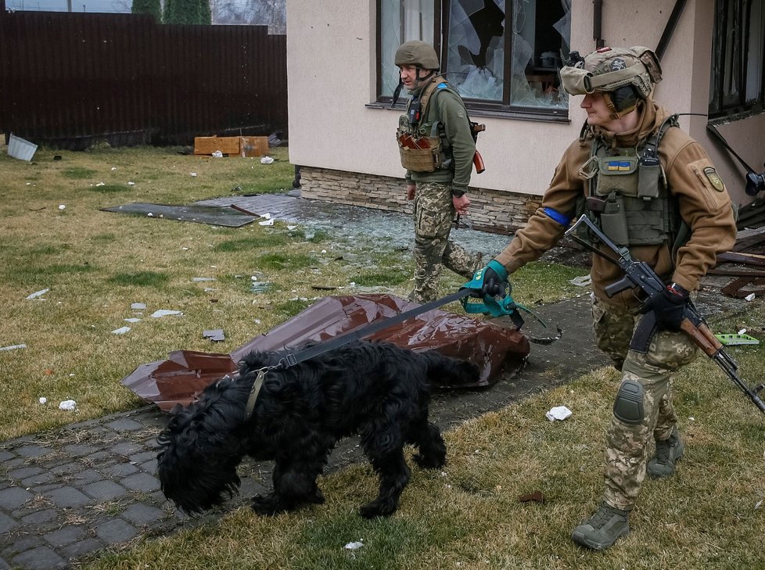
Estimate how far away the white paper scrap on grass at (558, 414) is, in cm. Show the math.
Opposite edges: (545, 415), (571, 412)
True size ≈ 15.9 cm
Size in pixels = √((571 − 545)² + (415 − 412)²) = 26 px
Focal length ≈ 910 px
Depth = focal length × true size ÷ size in pixels = 910 × 15.9 ÷ 26 = 556.5 cm
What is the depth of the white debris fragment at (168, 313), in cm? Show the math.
Opposite edges: (151, 315), (182, 312)
True size ≈ 26.1 cm
Size in pixels = √((182 − 151)² + (315 − 312)²) = 31 px
Depth = focal length × true size ÷ size in pixels = 910 × 26.1 ÷ 31 = 766.2 cm
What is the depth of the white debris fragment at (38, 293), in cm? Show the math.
Opposite edges: (26, 298), (49, 289)
True size ≈ 21.7 cm
Size in pixels = √((49 − 26)² + (298 − 289)²) = 25 px
Depth = focal length × true size ÷ size in pixels = 910 × 21.7 ÷ 25 = 789.9 cm
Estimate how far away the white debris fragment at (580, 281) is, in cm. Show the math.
Opposite edges: (569, 283), (591, 280)
True size ≈ 20.4 cm
Size in pixels = √((591 − 569)² + (283 − 280)²) = 22 px
Depth = focal length × true size ÷ size in pixels = 910 × 20.4 ÷ 22 = 843.8 cm
